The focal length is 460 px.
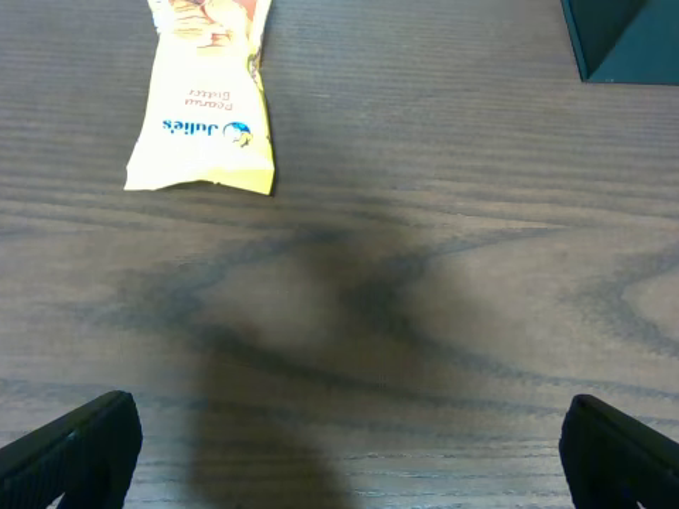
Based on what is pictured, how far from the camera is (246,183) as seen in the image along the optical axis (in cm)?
21.0

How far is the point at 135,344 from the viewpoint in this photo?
0.636 feet

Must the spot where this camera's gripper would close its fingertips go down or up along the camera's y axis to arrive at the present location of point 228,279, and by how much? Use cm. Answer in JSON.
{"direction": "up", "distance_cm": 2.3}

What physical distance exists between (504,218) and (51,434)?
0.20 m

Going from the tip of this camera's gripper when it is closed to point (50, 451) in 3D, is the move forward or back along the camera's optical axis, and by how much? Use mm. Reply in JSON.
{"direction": "back", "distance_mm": 23}

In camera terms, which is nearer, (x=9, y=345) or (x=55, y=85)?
(x=9, y=345)

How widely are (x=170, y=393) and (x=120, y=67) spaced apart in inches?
6.77

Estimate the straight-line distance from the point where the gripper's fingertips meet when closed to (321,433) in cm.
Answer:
9.9

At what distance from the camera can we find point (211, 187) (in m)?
0.22

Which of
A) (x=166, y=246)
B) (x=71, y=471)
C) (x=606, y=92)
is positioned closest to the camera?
(x=71, y=471)

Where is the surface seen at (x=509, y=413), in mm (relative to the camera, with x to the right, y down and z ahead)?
(72, 67, 192)

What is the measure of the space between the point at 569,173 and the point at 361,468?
17.8 centimetres

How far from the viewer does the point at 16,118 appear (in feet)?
0.75

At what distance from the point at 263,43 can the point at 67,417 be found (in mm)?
228

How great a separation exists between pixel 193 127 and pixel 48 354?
0.373 feet

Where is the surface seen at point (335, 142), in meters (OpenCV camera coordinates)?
(-0.002, -0.057, 0.235)

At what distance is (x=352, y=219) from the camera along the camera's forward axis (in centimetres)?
22.0

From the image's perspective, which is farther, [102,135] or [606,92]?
[606,92]

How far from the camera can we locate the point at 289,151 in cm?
23.1

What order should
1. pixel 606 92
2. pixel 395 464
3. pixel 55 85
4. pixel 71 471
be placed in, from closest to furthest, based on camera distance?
pixel 71 471, pixel 395 464, pixel 55 85, pixel 606 92

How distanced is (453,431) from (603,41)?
8.51 inches

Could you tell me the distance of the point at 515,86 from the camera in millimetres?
255

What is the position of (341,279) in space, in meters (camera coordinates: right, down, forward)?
(0.001, 0.011, 0.209)

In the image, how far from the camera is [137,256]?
207 mm

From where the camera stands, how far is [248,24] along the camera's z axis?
23.3cm

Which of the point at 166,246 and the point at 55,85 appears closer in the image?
the point at 166,246

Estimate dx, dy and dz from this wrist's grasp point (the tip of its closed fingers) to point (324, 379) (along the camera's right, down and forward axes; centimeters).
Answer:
(-0.7, 1.9, 9.8)
